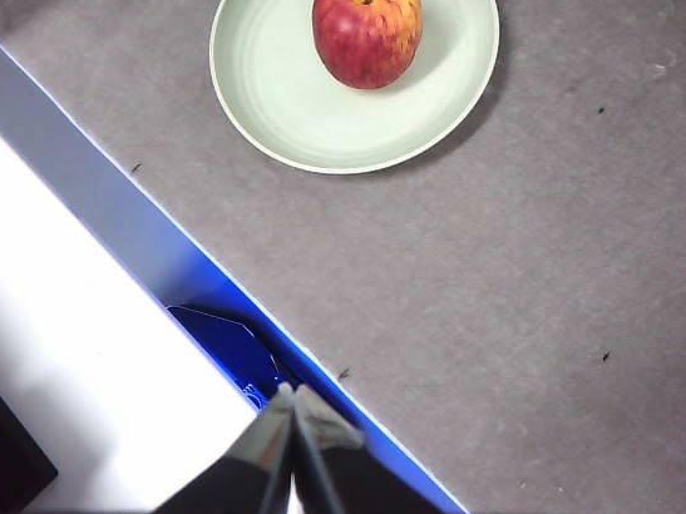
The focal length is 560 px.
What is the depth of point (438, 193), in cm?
39.2
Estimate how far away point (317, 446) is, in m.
0.101
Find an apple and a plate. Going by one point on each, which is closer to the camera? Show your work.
Apple: at (366, 36), depth ≈ 34.8 cm
Plate: at (316, 124), depth ≈ 41.3 cm
Compare the depths: 34.8 < 41.3
Answer: apple
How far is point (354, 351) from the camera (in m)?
0.381
